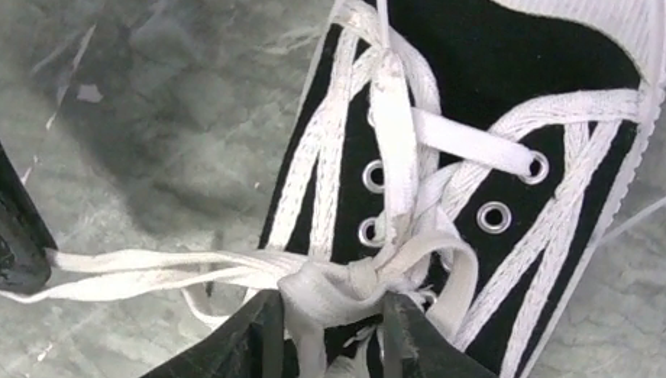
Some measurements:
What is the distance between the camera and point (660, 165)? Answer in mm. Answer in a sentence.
Along the camera's viewing axis, point (660, 165) is 192 millimetres out.

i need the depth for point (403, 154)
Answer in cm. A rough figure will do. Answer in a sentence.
From the viewpoint of this photo, point (403, 154) is 15 centimetres away.

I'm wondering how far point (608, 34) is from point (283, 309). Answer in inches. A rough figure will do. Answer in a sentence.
Going straight from point (283, 309) to point (608, 34) covers 4 inches.

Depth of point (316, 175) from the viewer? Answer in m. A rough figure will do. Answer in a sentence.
The depth of point (316, 175) is 0.16 metres.

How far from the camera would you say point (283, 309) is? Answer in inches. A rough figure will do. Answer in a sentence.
Looking through the camera, point (283, 309) is about 6 inches away.

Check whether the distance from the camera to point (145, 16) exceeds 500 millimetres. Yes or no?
No

